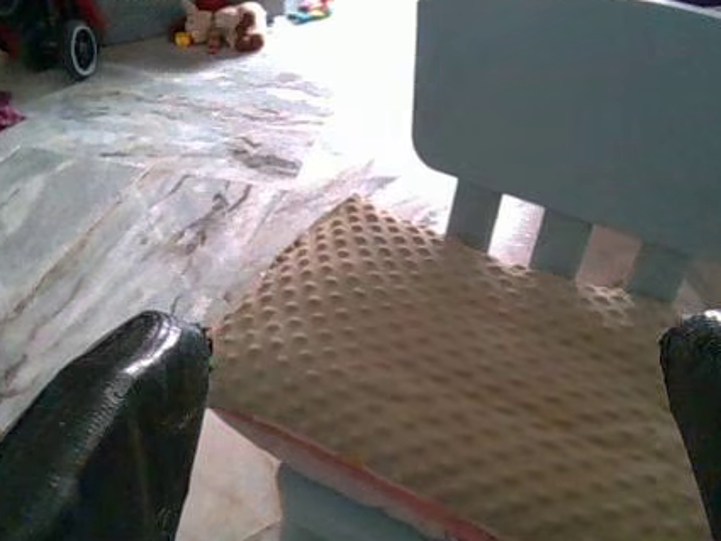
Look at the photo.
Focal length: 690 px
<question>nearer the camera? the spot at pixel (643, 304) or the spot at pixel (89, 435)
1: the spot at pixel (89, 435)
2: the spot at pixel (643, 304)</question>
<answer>1: the spot at pixel (89, 435)</answer>
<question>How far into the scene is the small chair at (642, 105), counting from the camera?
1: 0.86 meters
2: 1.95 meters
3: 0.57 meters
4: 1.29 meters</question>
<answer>3: 0.57 meters</answer>
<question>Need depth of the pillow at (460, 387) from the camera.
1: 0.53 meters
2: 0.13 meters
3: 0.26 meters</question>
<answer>1: 0.53 meters</answer>
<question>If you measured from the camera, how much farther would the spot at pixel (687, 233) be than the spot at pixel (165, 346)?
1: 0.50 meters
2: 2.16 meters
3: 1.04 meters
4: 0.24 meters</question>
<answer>1: 0.50 meters</answer>
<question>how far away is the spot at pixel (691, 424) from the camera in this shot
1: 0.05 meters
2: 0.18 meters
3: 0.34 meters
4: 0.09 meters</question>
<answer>4: 0.09 meters</answer>
